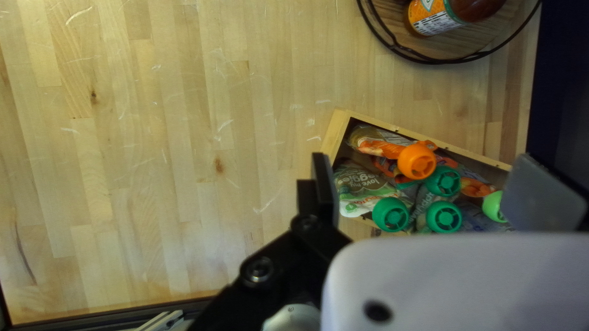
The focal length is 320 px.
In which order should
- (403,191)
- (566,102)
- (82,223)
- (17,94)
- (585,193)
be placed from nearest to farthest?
1. (585,193)
2. (403,191)
3. (17,94)
4. (82,223)
5. (566,102)

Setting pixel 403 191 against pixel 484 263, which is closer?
pixel 484 263

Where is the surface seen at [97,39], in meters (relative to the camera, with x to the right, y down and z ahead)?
(-0.227, -0.144, 0.383)

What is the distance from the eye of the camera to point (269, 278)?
10.0 cm

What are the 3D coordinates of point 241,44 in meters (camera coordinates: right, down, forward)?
(-0.058, -0.146, 0.406)

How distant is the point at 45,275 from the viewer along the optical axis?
1.435 feet

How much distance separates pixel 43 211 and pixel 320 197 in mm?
445

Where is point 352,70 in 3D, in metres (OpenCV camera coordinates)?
(0.087, -0.120, 0.432)

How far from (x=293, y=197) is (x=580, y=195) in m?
0.361

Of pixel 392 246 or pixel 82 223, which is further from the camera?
pixel 82 223

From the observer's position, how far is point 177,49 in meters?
0.397

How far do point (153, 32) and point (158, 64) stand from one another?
0.037 metres

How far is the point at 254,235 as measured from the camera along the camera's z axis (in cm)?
46.6

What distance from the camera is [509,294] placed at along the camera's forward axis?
7.0cm

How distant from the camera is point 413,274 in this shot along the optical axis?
0.079 meters

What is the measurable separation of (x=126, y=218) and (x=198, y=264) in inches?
4.62

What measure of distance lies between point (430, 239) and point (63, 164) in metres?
0.456

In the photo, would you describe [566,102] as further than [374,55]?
Yes

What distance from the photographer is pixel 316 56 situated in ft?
1.383

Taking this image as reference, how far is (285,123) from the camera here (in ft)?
1.429

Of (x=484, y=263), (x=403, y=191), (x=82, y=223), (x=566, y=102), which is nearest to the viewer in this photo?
(x=484, y=263)

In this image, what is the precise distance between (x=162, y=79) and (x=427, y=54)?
1.149 ft

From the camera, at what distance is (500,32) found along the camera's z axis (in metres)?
0.442
